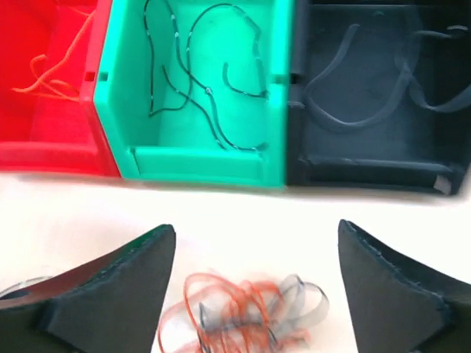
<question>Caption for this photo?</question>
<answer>Sorting stringy bands into colored bins</answer>
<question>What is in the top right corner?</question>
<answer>A black bin with dark bands inside</answer>
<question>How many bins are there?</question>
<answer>There are three bins.</answer>
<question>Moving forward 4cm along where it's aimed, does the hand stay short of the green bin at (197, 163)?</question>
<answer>Yes.</answer>
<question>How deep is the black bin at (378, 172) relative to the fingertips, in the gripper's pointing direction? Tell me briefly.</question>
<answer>Approx. 7.0cm.</answer>
